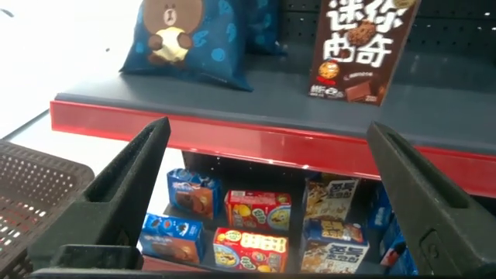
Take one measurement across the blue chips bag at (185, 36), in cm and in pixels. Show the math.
Physical size ≈ 14.8 cm
Opposite edges: (135, 29), (245, 45)
Size in pixels = √((245 - 135)² + (45 - 29)²) = 111 px
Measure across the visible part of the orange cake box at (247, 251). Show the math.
Physical size ≈ 15.2 cm
Opposite edges: (213, 246), (286, 257)
Size in pixels = √((286 - 213)² + (257 - 246)²) = 74 px
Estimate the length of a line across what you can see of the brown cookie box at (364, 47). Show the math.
Physical size ≈ 9.1 cm
Opposite edges: (316, 40), (400, 53)
Size in pixels = √((400 - 316)² + (53 - 40)²) = 85 px
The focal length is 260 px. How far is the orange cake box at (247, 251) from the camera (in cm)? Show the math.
Depth = focal length · physical size / size in pixels = 260 · 15.2 / 74 = 53.4 cm
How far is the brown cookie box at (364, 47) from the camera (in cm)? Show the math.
Depth = focal length · physical size / size in pixels = 260 · 9.1 / 85 = 27.8 cm
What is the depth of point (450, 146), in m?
0.256
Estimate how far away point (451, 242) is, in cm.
7.1
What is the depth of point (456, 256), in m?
0.069
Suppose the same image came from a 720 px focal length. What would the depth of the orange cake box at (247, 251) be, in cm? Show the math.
Depth = focal length · physical size / size in pixels = 720 · 15.2 / 74 = 147.9 cm
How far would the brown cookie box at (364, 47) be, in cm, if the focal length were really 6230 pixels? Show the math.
Depth = focal length · physical size / size in pixels = 6230 · 9.1 / 85 = 667.0 cm
